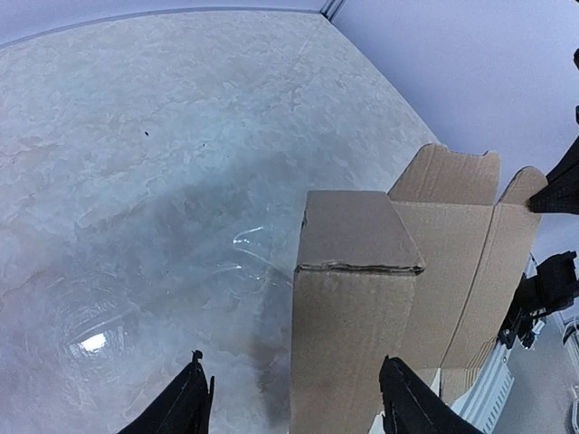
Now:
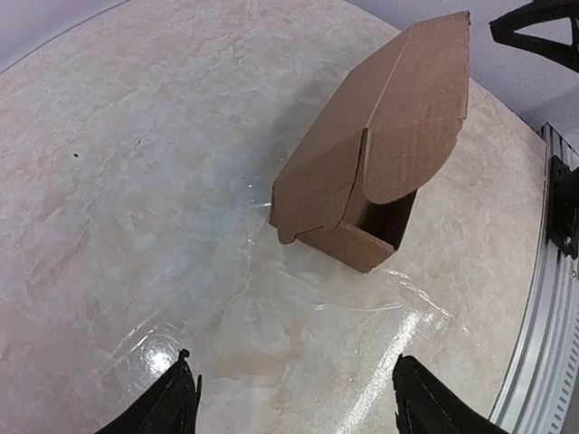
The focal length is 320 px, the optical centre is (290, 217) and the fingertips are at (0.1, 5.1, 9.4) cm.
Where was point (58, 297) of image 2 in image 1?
[103, 246]
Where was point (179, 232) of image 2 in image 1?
[221, 230]
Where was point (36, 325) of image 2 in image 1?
[75, 262]
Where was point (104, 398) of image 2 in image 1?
[122, 343]
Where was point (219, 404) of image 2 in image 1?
[217, 371]
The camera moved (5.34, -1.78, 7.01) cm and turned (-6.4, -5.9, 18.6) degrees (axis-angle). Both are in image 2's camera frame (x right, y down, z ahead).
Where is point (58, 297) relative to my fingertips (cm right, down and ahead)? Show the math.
Same point in image 1: (103, 246)
Lens distortion: too large to triangulate
Depth by eye: about 19.7 cm
Right of the camera: about -18.0 cm
Down from the camera: about 6.2 cm
From the fingertips = (right, down, depth) - fingertips = (-18.0, 6.2, 19.7) - (0.1, 5.1, 9.4) = (-18.1, 1.1, 10.3) cm
Between the fingers? no
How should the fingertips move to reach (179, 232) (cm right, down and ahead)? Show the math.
Same point in image 1: (221, 230)
Lens distortion: small
With the camera's turn undone = (221, 230) rotated by (6.4, 5.9, -18.6) degrees = (256, 211)
Parallax in x = 256 - 179 = 77 px
Pixels from centre = 256 - 290 = -34 px
Depth = (focal length * move right - pixels from centre * move ahead) / parallax = (320 * 5.34 - (-34) * 7.01) / 77 = (1708.8 - (-238.34)) / 77 = 1947.14 / 77 = 25.3 cm
Right of the camera: about -9.1 cm
Down from the camera: about 1.2 cm
From the fingertips = (right, down, depth) - fingertips = (-9.1, 1.2, 25.3) - (0.1, 5.1, 9.4) = (-9.2, -3.9, 15.9) cm
Between the fingers? no
